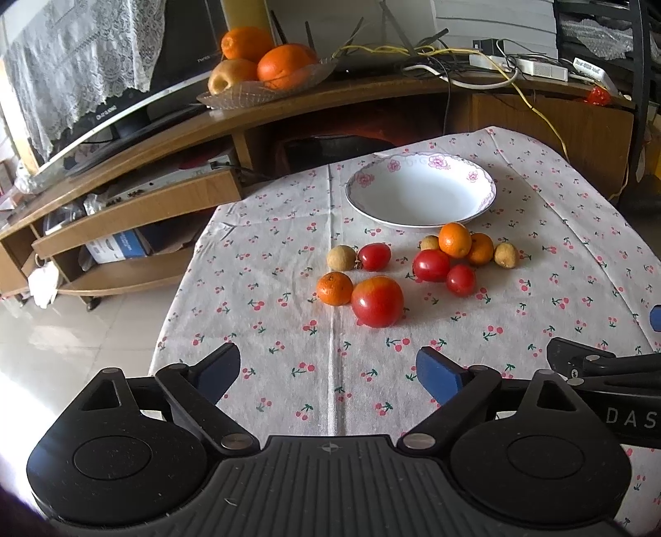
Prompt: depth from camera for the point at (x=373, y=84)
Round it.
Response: 40 centimeters

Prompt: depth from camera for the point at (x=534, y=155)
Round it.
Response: 40 centimeters

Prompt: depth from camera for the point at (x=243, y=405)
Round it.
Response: 23 centimeters

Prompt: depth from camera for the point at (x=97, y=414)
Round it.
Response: 6 centimeters

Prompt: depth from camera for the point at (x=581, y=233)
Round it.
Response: 27 centimeters

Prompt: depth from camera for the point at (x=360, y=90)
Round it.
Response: 40 centimeters

